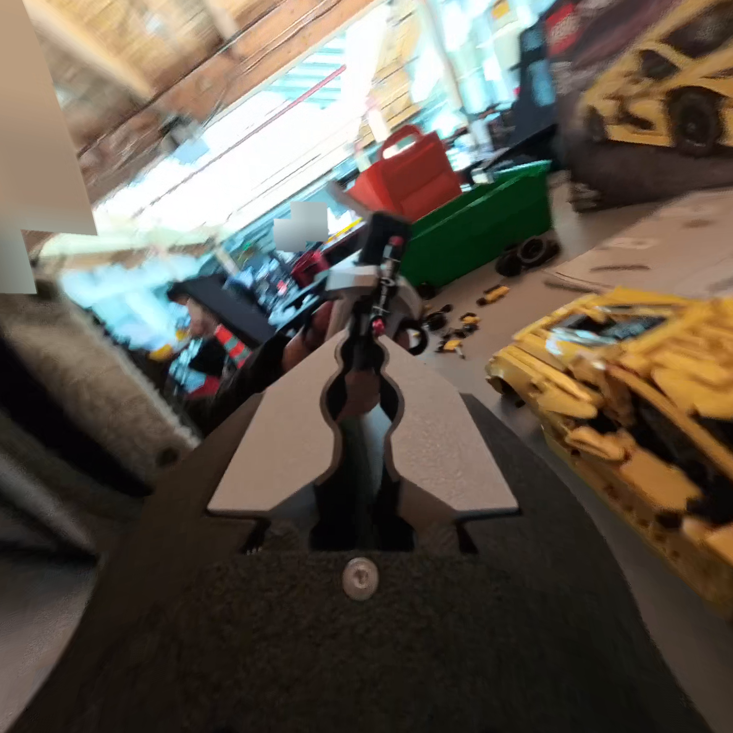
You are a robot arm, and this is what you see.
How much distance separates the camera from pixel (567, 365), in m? 0.181m.
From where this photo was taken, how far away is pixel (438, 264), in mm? 550mm.
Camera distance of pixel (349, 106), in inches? 196.2in.
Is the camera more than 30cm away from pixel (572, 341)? No.
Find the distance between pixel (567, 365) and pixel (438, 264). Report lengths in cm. 41.2cm.
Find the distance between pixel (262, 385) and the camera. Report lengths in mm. 339mm.
